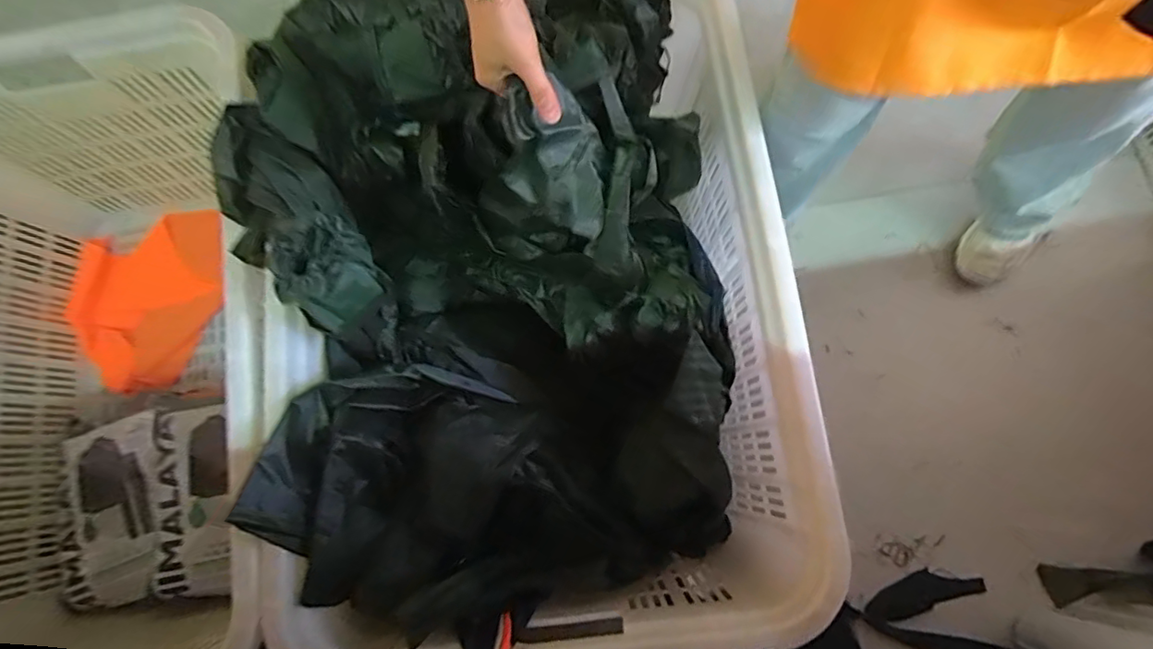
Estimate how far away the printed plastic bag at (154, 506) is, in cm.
85.0
